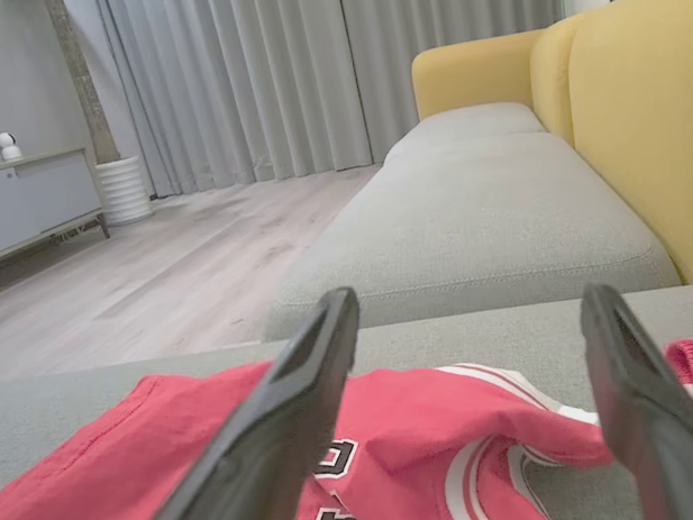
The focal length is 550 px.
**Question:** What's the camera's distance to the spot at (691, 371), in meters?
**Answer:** 0.275m, roughly.

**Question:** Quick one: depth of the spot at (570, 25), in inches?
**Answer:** 64.3in or so.

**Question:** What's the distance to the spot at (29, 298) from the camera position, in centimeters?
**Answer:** Around 249.6cm.

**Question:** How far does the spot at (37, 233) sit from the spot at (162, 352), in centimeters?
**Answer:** About 164.0cm, straight-line.

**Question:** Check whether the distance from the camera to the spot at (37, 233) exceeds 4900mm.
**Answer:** No.

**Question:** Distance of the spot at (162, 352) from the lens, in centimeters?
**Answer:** It's about 161.1cm away.

